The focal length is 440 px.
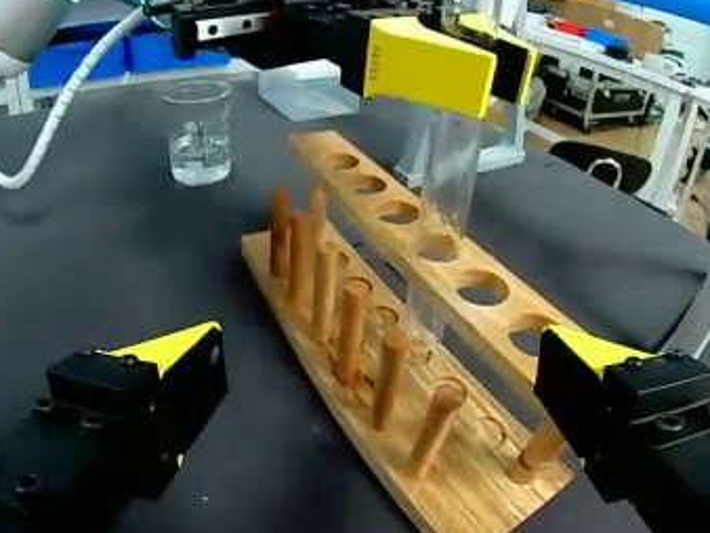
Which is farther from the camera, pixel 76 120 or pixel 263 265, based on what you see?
pixel 76 120

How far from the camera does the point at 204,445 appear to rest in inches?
7.61

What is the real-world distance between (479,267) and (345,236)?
0.18 meters

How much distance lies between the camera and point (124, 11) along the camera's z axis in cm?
171.3

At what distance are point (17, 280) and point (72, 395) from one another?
0.27m

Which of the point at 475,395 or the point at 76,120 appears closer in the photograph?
the point at 475,395

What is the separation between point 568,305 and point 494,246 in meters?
0.08

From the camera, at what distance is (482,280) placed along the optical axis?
0.18m

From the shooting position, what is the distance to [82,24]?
1640 millimetres

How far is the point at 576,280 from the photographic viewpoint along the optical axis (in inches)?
12.06

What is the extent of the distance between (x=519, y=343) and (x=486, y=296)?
0.04m

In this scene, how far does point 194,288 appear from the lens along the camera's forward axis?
28.0 cm

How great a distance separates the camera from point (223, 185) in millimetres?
389

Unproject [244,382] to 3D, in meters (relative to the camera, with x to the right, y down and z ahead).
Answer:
(-0.058, 0.064, 0.227)

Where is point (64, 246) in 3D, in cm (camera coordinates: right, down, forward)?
(-22.8, -0.4, 29.5)

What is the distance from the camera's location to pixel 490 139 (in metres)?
0.52

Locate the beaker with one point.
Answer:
[202, 135]

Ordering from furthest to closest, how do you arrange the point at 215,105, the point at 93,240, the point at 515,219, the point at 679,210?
the point at 679,210 → the point at 515,219 → the point at 215,105 → the point at 93,240
